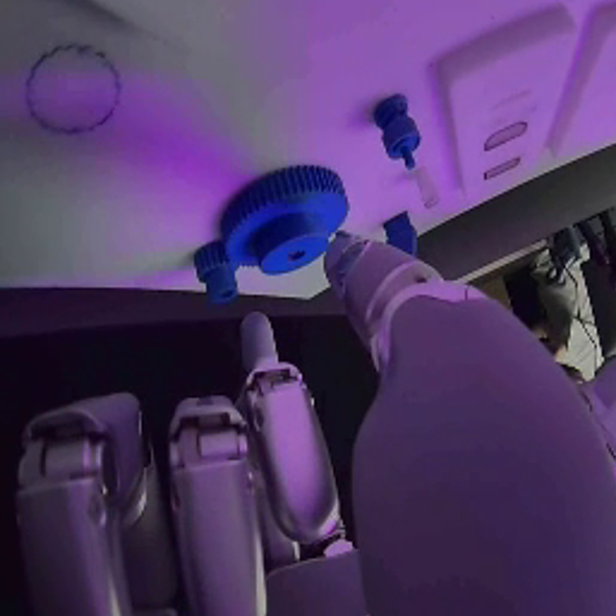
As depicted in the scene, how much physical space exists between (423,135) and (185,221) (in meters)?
0.11

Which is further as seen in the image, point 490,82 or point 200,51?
point 490,82

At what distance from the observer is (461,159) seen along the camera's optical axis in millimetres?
152

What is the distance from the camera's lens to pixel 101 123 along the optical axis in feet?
0.26

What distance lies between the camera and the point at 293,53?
84mm

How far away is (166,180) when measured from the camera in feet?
0.37

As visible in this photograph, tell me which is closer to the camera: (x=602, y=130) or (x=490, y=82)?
(x=490, y=82)

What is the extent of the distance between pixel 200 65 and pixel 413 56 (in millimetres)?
67

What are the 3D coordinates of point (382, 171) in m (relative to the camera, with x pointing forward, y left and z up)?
(0.160, -0.037, 0.057)

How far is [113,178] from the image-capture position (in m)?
0.10

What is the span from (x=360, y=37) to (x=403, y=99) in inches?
1.42

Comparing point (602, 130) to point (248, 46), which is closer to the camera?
point (248, 46)

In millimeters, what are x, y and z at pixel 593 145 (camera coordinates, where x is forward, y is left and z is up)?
(169, -200, 105)

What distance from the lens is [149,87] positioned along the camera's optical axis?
0.08 m

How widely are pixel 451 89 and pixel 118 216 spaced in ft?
0.42

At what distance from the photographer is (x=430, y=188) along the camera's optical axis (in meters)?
0.17

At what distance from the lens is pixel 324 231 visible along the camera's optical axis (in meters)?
0.15

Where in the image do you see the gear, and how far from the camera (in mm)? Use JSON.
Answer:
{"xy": [286, 224], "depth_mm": 146}
